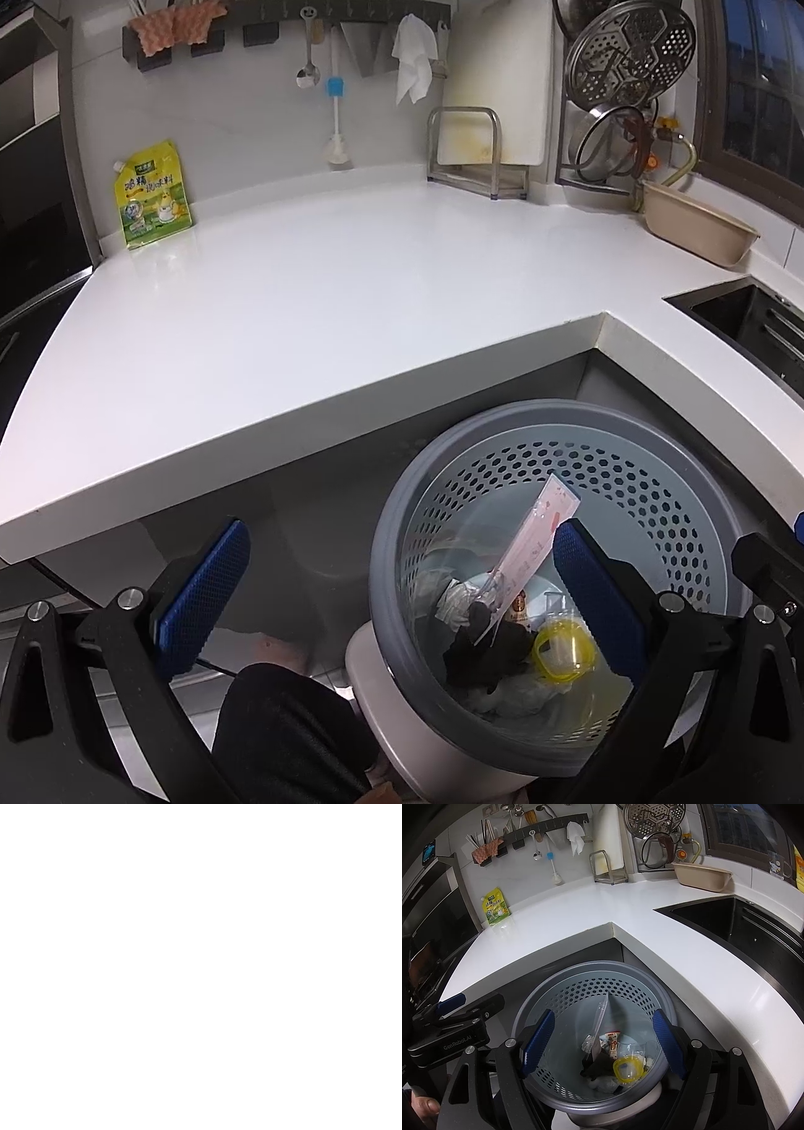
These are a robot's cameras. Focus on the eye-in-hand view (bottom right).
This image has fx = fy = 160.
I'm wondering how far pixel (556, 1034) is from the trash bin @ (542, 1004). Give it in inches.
Roughly 3.5 in in a straight line.
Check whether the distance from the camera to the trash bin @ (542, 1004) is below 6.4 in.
no
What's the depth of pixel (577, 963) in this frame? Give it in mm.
It's about 326 mm away.
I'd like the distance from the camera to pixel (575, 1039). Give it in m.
0.402 m, roughly.
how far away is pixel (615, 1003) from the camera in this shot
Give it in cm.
Its depth is about 36.2 cm.
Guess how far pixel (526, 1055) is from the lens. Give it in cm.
6.6 cm from the camera.
